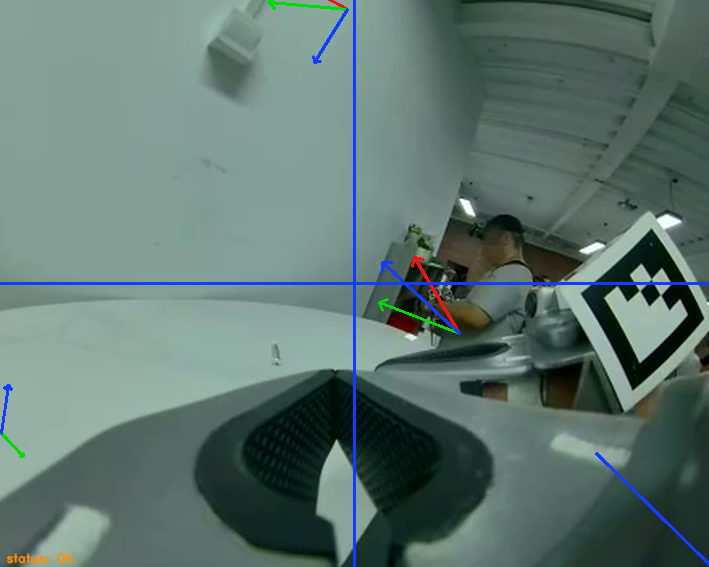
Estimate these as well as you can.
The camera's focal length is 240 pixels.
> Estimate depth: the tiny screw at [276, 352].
476 mm.
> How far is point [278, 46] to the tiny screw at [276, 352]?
683 mm.
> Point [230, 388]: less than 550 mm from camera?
Yes.
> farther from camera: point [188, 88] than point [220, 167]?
No.
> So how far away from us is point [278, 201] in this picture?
595 mm.
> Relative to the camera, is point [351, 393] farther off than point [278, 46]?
No.
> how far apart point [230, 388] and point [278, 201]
461 mm.
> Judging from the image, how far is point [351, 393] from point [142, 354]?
391 mm.
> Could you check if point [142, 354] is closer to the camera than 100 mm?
No.
